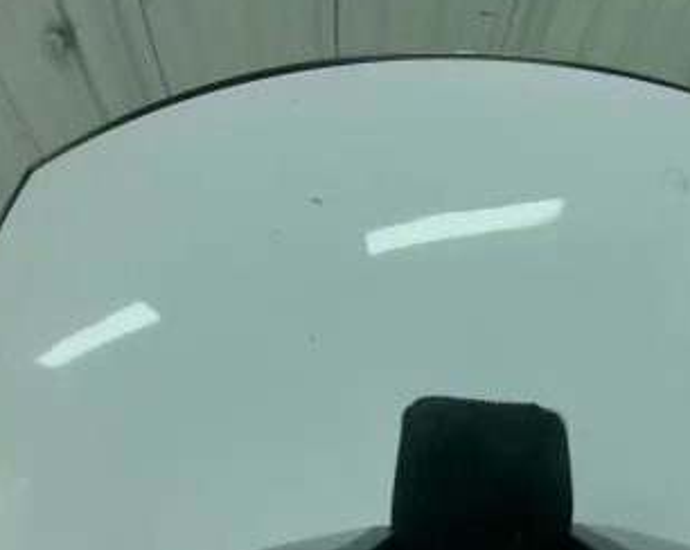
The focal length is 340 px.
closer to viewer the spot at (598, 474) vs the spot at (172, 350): spot at (598, 474)
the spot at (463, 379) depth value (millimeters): 146
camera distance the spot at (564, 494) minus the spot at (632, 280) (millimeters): -94
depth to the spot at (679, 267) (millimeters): 160
